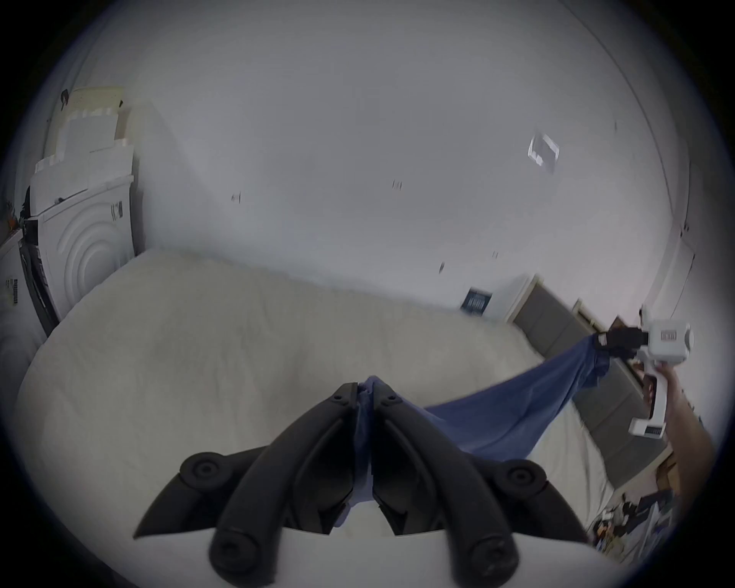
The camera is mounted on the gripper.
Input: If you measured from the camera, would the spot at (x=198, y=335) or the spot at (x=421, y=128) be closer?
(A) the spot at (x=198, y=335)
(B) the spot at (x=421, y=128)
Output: A
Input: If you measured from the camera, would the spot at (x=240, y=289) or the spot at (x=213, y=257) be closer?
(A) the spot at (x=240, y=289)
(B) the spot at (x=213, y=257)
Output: A
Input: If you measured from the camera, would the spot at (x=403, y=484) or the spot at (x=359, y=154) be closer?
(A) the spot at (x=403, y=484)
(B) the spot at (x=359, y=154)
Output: A
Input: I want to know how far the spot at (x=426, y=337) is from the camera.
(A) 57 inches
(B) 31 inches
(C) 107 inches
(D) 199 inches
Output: B
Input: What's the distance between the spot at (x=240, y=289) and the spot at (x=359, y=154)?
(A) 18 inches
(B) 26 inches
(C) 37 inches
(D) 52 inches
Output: B
